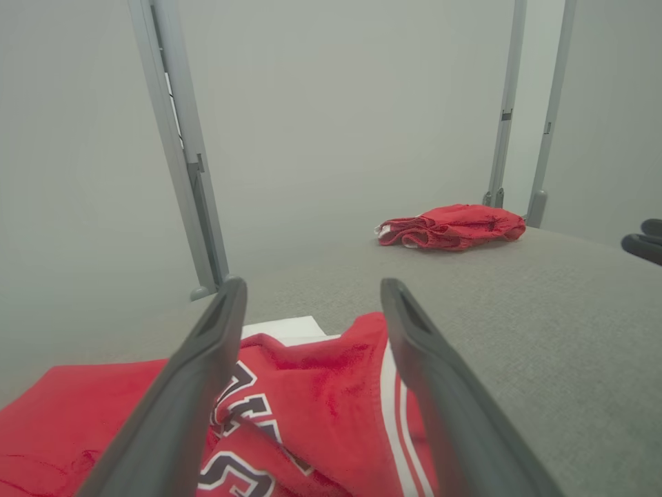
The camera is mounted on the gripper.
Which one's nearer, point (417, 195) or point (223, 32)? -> point (223, 32)
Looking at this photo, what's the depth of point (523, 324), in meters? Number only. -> 0.317
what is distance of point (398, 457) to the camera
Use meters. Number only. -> 0.168
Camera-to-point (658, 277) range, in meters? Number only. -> 0.398
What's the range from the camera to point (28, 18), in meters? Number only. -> 0.434
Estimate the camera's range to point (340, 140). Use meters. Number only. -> 0.794
